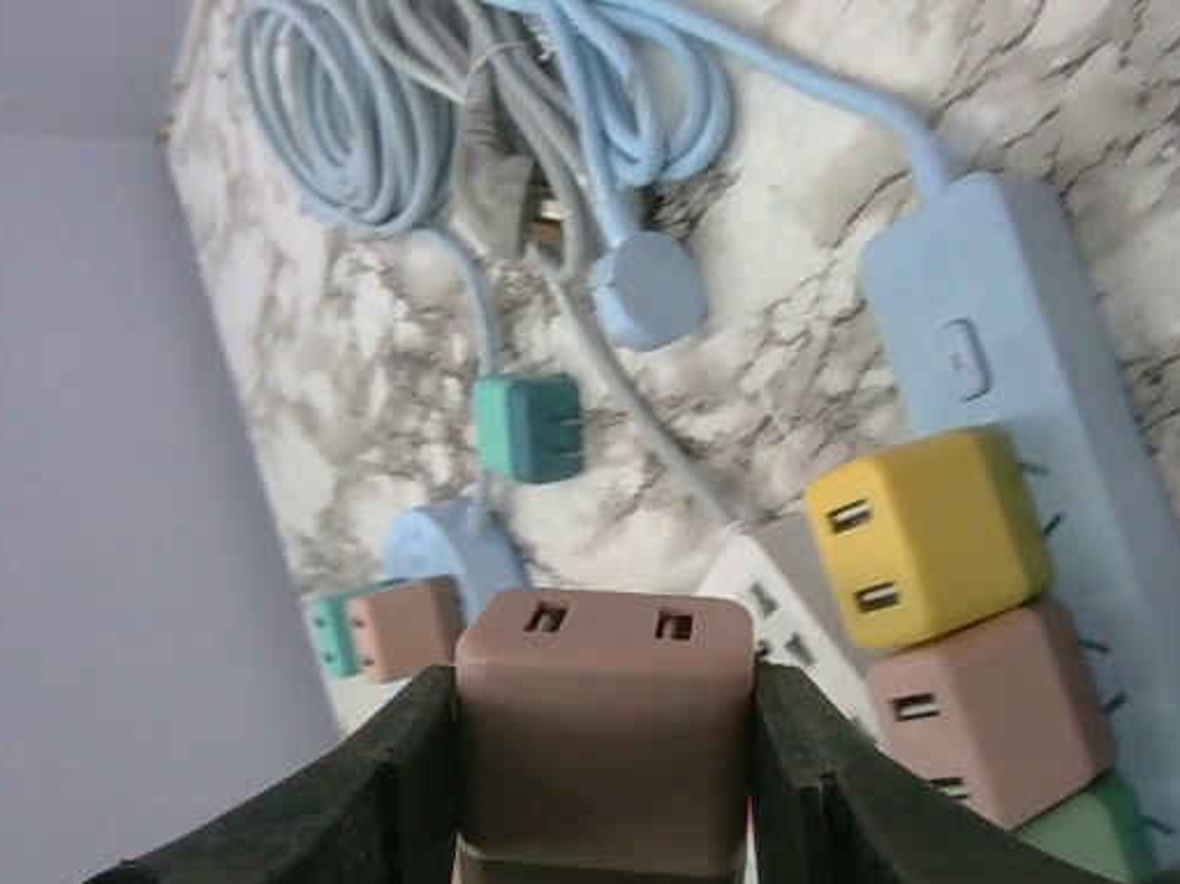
Question: need width of the yellow charger at (922, 510)
Answer: approximately 5.0 centimeters

Question: how far between the light blue power strip at (975, 278) and the yellow charger at (922, 510)
Answer: approximately 6.0 centimeters

Question: depth check: the yellow charger at (922, 510) vs the white power strip at (764, 572), which is farther
Answer: the white power strip

